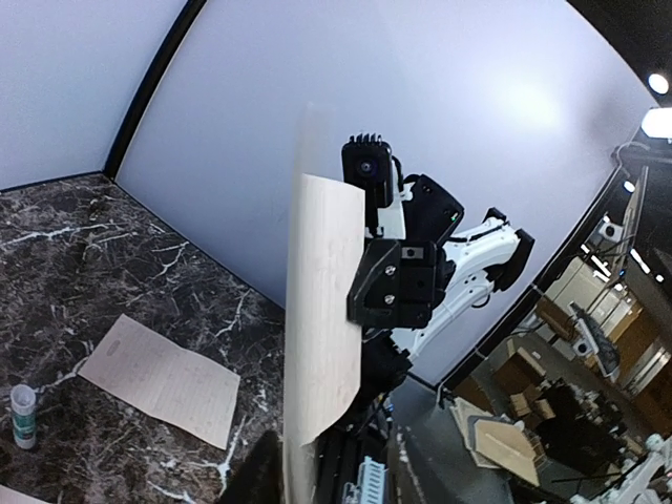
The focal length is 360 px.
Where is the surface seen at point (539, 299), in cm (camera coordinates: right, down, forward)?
(48.1, 10.5, 71.8)

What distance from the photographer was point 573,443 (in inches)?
98.06

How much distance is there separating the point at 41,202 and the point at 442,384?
3.197ft

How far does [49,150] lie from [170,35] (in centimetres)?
38.0

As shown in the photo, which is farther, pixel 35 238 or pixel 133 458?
pixel 35 238

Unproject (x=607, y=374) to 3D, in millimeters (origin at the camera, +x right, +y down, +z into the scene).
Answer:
(540, 233, 521)

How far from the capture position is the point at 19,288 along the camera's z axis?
37.1 cm

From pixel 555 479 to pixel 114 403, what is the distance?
138.12 inches

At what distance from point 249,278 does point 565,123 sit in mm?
798

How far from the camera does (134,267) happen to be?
57.7 cm

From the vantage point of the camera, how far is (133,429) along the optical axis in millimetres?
343

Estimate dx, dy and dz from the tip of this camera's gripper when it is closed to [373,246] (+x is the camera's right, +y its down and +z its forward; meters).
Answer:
(0.029, -0.059, 0.154)

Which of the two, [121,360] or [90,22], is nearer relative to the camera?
[121,360]

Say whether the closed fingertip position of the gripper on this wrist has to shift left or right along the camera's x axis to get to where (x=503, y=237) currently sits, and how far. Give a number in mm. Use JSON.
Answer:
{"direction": "right", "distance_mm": 261}

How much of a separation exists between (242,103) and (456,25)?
19.18 inches

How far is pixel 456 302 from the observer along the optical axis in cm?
56.6

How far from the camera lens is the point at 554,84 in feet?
1.965

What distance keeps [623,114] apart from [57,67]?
3.792 ft

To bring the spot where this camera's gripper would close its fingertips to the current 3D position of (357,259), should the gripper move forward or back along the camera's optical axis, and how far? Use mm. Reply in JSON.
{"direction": "forward", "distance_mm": 130}

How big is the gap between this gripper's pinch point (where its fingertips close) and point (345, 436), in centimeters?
51.3

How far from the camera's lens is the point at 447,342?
2.635ft

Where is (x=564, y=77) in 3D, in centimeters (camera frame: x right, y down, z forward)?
(50.5, -37.5, 58.9)

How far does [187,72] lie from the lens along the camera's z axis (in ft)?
2.382

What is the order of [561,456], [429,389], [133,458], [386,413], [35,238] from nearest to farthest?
[133,458] → [35,238] → [386,413] → [429,389] → [561,456]

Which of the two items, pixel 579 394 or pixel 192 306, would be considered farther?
pixel 579 394

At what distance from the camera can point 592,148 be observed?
618mm

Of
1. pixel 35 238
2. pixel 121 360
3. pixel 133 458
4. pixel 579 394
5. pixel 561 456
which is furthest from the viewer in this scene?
pixel 579 394
